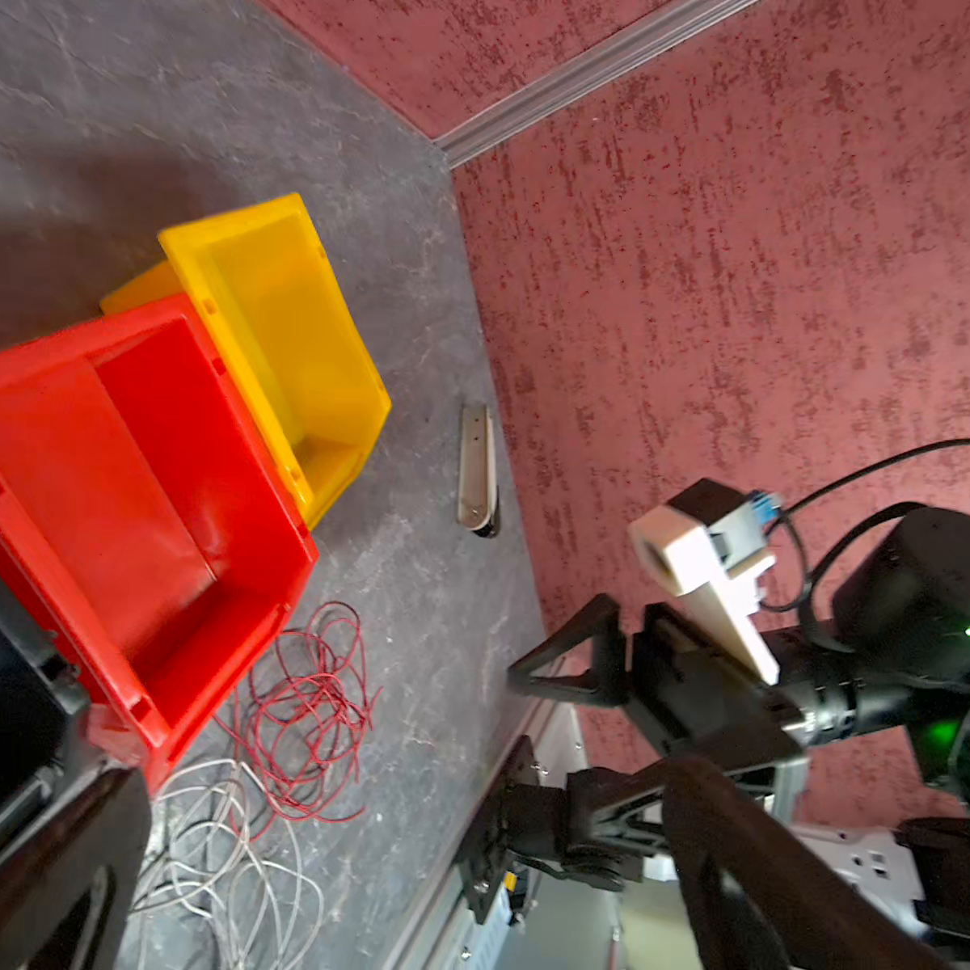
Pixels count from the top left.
Tell me which way, left or right, the TCP should go for the yellow bin @ (247,264). Reply in plain English.
=> Left, as far as I can tell.
Work out how far the yellow bin @ (247,264) is from the camera's viewpoint. Reply in plain English.
=> Around 36.0 cm.
